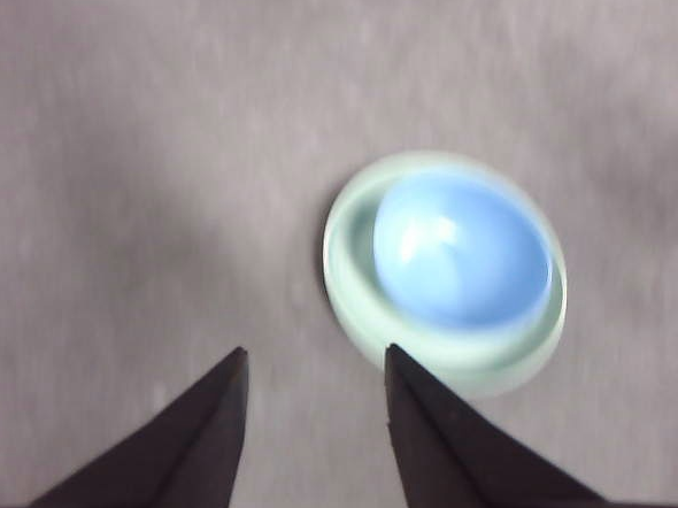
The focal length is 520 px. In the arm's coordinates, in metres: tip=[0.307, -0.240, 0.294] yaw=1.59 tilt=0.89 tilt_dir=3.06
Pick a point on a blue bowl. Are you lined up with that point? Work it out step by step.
Blue bowl: at (462, 253)
Spot straight below the gripper: (275, 477)
Offset right in the picture ≈ 0.153 m
Offset up in the picture ≈ 0.174 m
Picture right, in the arm's axes = (cos(yaw), sin(yaw)) = (cos(1.59), sin(1.59)) = (-0.019, 1.000)
Picture up, in the arm's axes = (-sin(yaw), cos(yaw)) = (-1.000, -0.019)
Move = offset right · picture right + offset up · picture up = 0.153 · (-0.019, 1.000) + 0.174 · (-1.000, -0.019) = (-0.177, 0.150) m
Goal = tip + move = (0.307, -0.240) + (-0.177, 0.150) = (0.130, -0.090) m
Length of the move = √((-0.177)² + 0.150²) = 0.232 m
Lined up (within 0.02 m)? 0.232 ≥ 0.02, so no
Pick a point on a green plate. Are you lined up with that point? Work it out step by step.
Green plate: at (487, 362)
Spot straight below the gripper: (275, 477)
Offset right in the picture ≈ 0.166 m
Offset up in the picture ≈ 0.084 m
Picture right, in the arm's axes = (cos(yaw), sin(yaw)) = (cos(1.59), sin(1.59)) = (-0.019, 1.000)
Picture up, in the arm's axes = (-sin(yaw), cos(yaw)) = (-1.000, -0.019)
Move = offset right · picture right + offset up · picture up = 0.166 · (-0.019, 1.000) + 0.084 · (-1.000, -0.019) = (-0.087, 0.164) m
Goal = tip + move = (0.307, -0.240) + (-0.087, 0.164) = (0.220, -0.076) m
Length of the move = √((-0.087)² + 0.164²) = 0.186 m
Lined up (within 0.02 m)? 0.186 ≥ 0.02, so no
